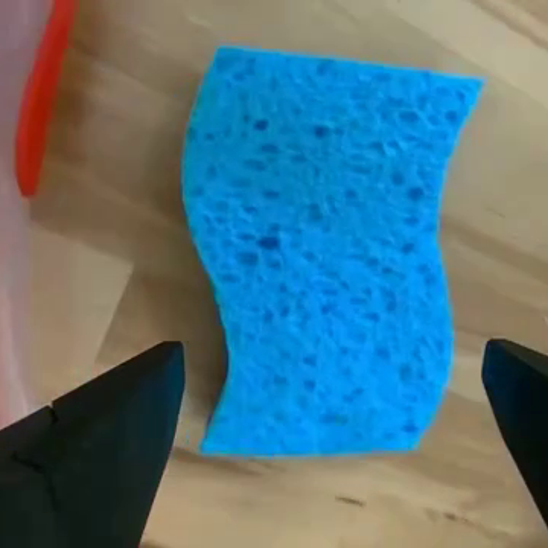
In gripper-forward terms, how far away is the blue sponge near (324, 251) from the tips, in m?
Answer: 0.025 m
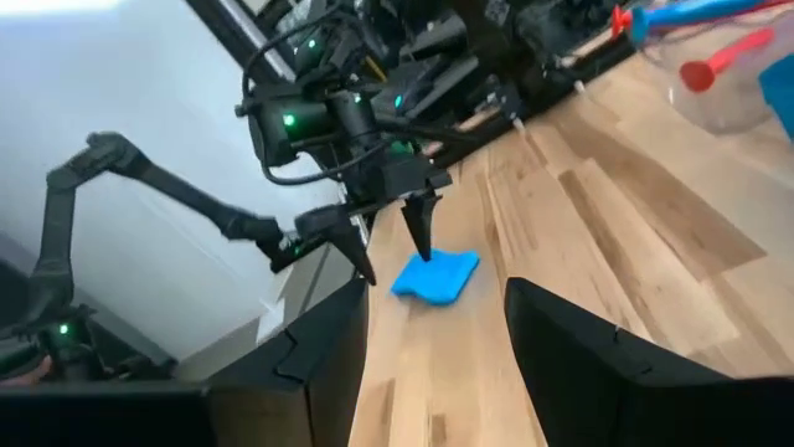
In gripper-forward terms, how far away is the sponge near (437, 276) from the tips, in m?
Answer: 0.306 m
